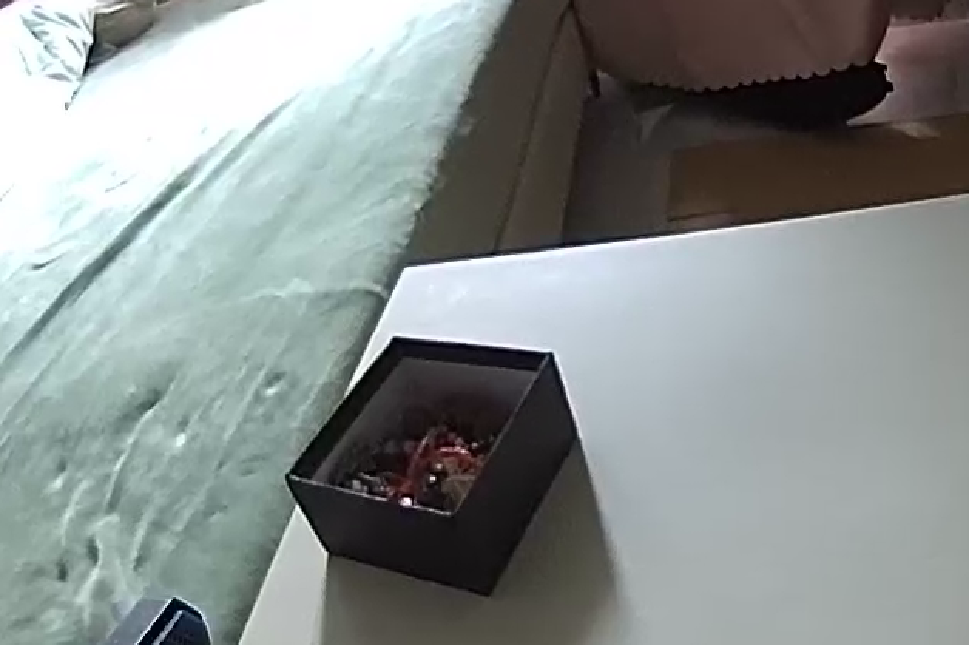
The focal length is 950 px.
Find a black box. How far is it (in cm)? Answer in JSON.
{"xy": [455, 550], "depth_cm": 42.3}
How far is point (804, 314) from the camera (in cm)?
55.3
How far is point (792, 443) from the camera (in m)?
0.48
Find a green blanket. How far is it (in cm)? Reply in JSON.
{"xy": [70, 431], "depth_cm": 63.3}
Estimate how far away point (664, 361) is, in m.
0.55
